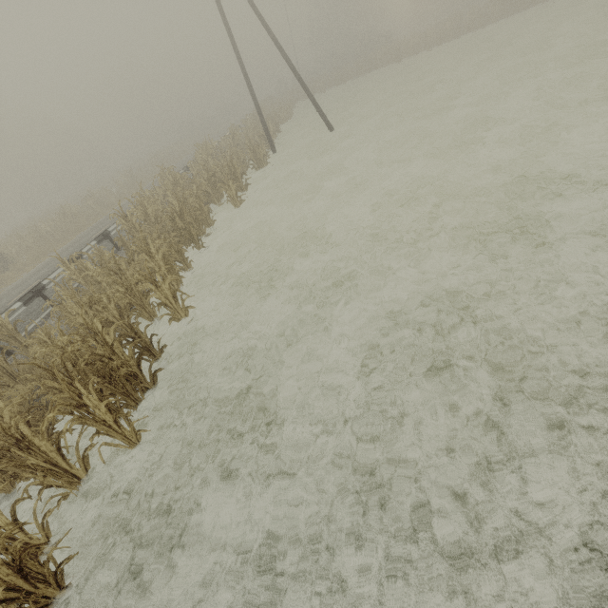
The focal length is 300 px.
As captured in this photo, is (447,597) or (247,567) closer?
(447,597)

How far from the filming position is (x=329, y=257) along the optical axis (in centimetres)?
768

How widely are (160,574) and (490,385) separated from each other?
457 cm

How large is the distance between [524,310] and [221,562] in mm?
5188

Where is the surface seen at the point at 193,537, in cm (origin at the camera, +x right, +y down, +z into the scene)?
(-135, 284, 371)

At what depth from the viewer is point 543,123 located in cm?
921

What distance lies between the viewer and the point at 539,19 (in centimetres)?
2275

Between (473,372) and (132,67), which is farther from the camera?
(132,67)

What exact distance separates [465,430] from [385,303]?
263 centimetres

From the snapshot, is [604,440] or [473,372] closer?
[604,440]

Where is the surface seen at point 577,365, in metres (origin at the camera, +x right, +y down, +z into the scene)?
(3.32, 0.74, 3.69)

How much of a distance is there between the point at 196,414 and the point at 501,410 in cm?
452

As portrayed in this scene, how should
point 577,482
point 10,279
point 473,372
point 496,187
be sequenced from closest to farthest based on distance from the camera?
point 577,482
point 473,372
point 496,187
point 10,279

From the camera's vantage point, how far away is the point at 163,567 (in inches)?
140

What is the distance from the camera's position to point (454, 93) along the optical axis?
15656 millimetres

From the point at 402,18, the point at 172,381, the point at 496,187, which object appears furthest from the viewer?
the point at 402,18

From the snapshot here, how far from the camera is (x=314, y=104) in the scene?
16828 millimetres

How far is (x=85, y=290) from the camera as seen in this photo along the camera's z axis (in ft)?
30.5

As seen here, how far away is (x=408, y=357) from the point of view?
182 inches

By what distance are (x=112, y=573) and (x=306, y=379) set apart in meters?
3.38

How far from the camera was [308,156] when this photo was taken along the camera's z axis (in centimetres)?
1688
